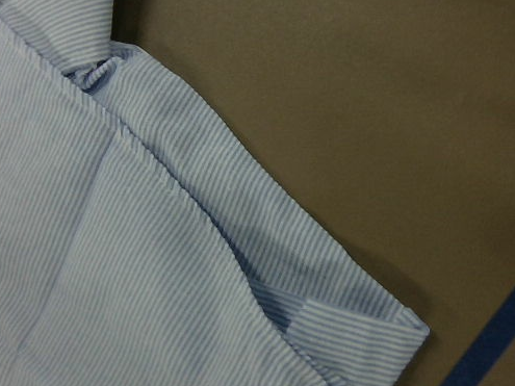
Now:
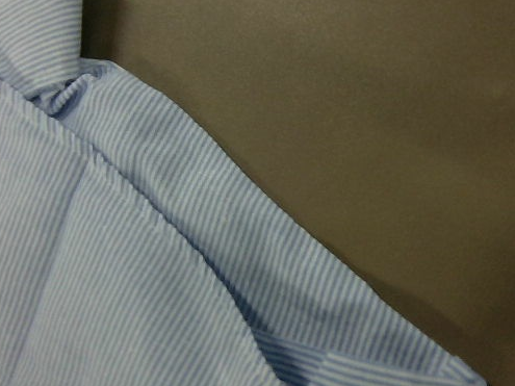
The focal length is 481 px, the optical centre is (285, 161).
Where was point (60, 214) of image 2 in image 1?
[91, 175]
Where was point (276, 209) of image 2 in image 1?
[272, 182]
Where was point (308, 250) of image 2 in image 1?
[297, 217]
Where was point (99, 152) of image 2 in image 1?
[125, 125]
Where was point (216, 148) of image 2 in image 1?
[225, 128]
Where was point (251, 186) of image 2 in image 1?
[252, 162]
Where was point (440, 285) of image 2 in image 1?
[401, 251]
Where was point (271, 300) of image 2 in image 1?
[264, 255]
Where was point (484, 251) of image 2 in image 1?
[437, 226]
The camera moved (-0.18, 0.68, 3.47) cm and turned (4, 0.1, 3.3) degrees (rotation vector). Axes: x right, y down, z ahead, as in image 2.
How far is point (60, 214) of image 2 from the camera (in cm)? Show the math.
Same point in image 1: (91, 175)
Lens distortion: small
Without the rotation = (91, 175) rotated by (-4, -0.1, -3.3) degrees = (91, 220)
Shift in x = 91 - 60 = 31 px
Pixels from centre = 91 - 285 = -194 px
Depth = (focal length · move right - pixels from centre · move ahead) / shift = (481 · (-0.18) - (-194) · 3.47) / 31 = (-86.58 - (-673.18)) / 31 = 586.6 / 31 = 18.9 cm
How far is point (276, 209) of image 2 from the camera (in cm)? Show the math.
Same point in image 1: (272, 182)
Lens distortion: small
Without the rotation = (272, 182) rotated by (-4, -0.1, -3.3) degrees = (273, 217)
Shift in y = 217 - 209 = 8 px, too small to triangulate
Estimated depth ≈ 17.6 cm
